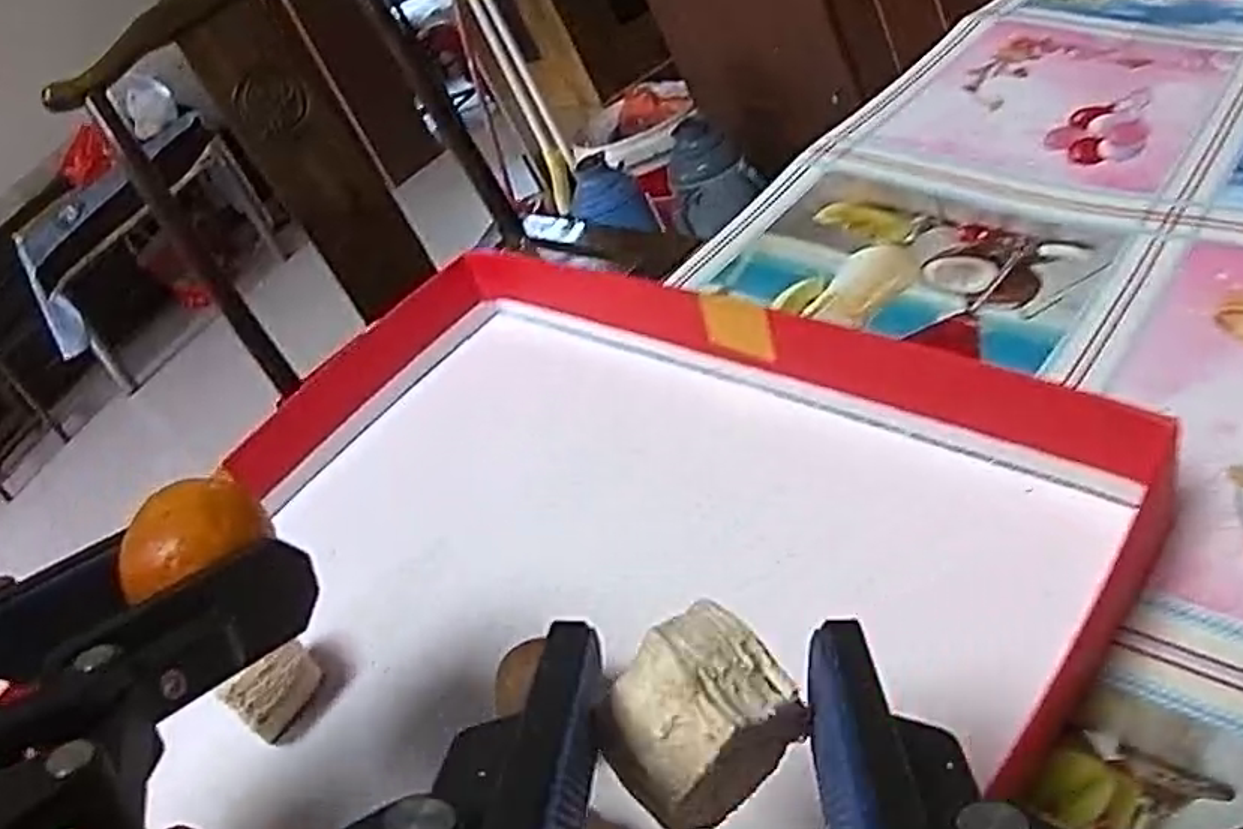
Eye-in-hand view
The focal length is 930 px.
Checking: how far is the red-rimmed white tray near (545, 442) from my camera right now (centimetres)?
~27.5 centimetres.
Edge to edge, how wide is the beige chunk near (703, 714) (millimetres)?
~25 millimetres.
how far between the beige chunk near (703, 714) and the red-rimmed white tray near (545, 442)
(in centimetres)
~17.7 centimetres.
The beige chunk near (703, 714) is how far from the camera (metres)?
~0.106 metres.
